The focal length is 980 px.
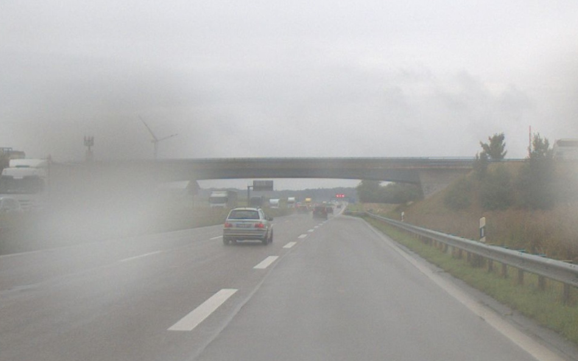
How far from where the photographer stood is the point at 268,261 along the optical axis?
27239 millimetres

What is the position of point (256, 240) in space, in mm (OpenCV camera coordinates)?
(-1210, 2149, 37056)

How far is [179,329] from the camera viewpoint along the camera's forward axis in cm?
1229

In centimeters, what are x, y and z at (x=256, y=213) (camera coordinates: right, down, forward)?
(-119, 119, 3705)

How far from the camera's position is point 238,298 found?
16095mm

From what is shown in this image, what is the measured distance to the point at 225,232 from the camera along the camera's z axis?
36941 mm

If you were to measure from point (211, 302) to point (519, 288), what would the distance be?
19.6 feet

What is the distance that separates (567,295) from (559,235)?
603 inches

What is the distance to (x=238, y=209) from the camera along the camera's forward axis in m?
37.4

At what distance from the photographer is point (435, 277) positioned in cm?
2323

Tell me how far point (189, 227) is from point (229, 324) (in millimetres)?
51266

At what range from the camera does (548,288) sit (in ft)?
56.3

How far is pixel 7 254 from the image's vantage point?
29.6 metres

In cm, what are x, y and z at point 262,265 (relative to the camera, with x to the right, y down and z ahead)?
(-69, 213, 2594)

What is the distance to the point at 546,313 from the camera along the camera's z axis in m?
13.8

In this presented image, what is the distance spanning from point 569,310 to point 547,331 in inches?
72.0
